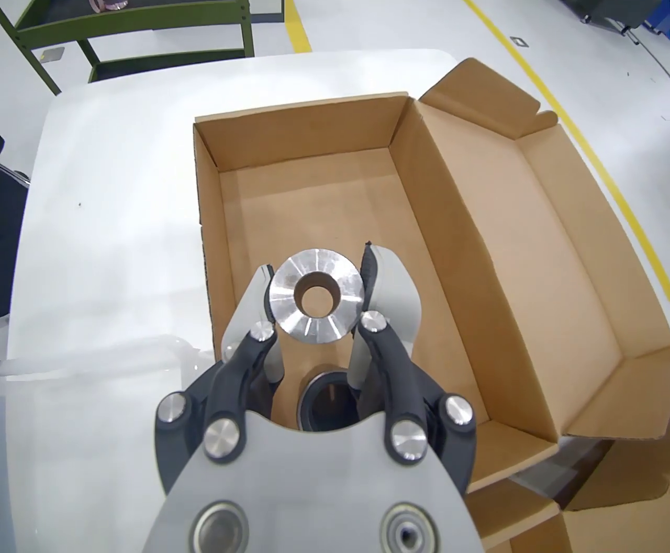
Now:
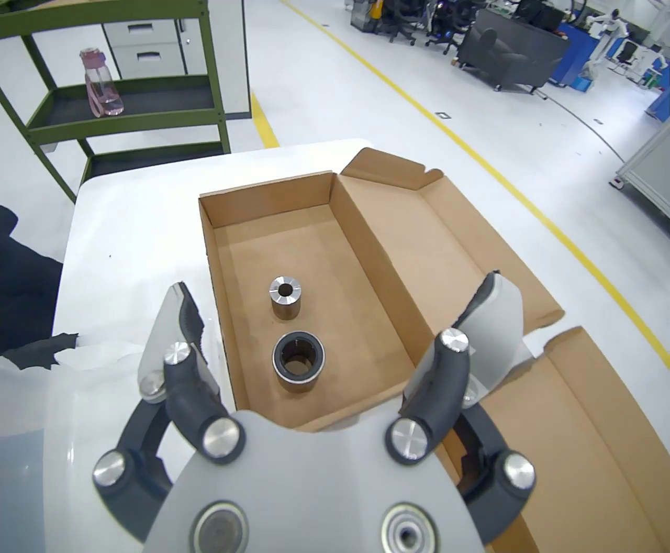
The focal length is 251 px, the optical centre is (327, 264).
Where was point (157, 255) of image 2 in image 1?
[142, 206]
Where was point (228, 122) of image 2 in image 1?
[255, 25]
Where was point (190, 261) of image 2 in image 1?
[185, 220]
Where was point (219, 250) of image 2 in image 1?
[225, 206]
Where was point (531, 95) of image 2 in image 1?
[621, 35]
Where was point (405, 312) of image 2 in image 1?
[498, 345]
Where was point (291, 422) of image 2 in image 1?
hidden
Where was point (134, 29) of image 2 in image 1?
out of view
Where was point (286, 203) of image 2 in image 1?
[326, 141]
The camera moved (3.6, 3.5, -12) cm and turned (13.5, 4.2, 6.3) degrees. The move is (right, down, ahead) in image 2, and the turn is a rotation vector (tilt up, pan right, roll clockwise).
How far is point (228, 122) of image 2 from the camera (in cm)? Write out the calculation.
Match in image 1: (255, 25)
Lens distortion: too large to triangulate
Depth: about 162.2 cm
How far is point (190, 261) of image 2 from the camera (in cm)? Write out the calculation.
Match in image 1: (185, 220)
Lens distortion: small
With the camera's turn undone = (185, 220) rotated by (-13.5, -4.2, -6.3) degrees = (160, 296)
Shift in y = 296 - 261 = 35 px
Pixels from centre = 296 - 264 = 32 px
Depth = (focal length * move down - pixels from centre * move ahead) / shift = (251 * 3.5 - 32 * (-12)) / 35 = (878.5 - (-384)) / 35 = 1262.5 / 35 = 36.1 cm
